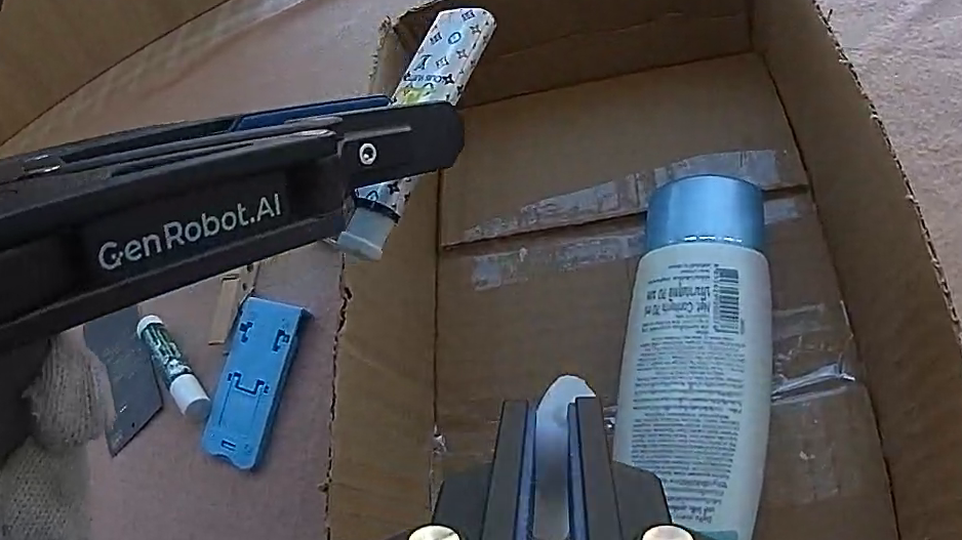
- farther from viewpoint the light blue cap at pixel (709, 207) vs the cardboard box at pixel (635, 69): The cardboard box.
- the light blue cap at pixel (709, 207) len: 4.0 centimeters.
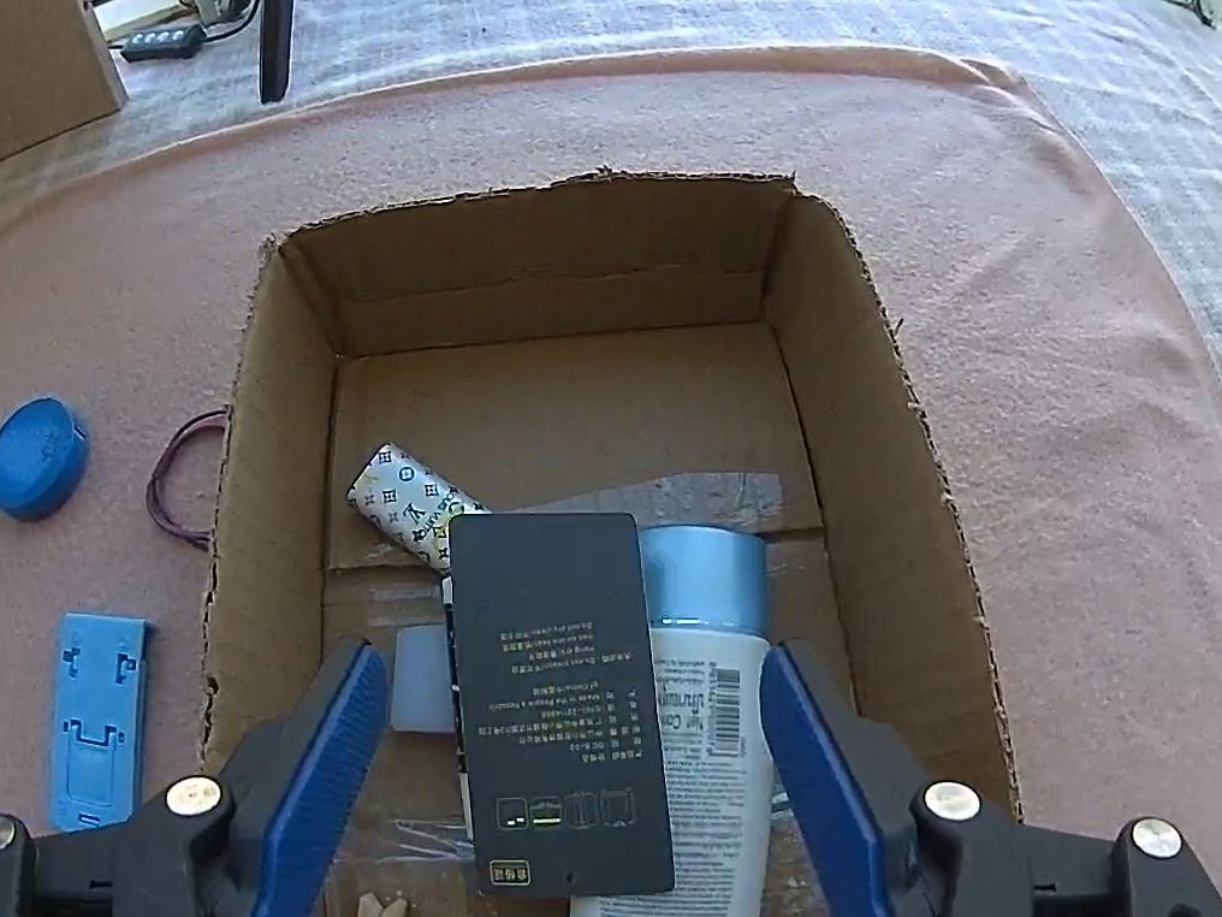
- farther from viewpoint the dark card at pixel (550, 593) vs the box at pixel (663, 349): The box.
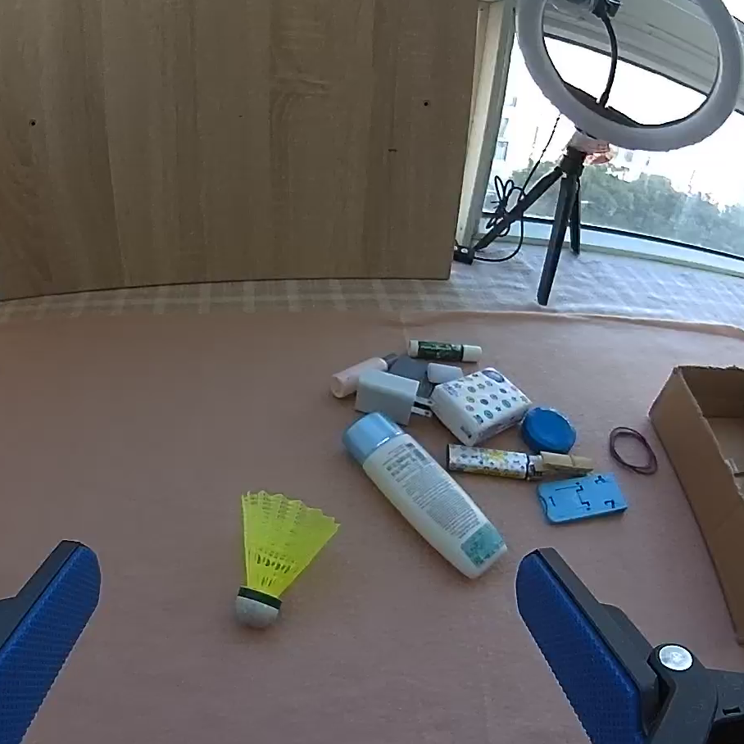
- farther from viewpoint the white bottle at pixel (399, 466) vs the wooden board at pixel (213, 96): The wooden board.
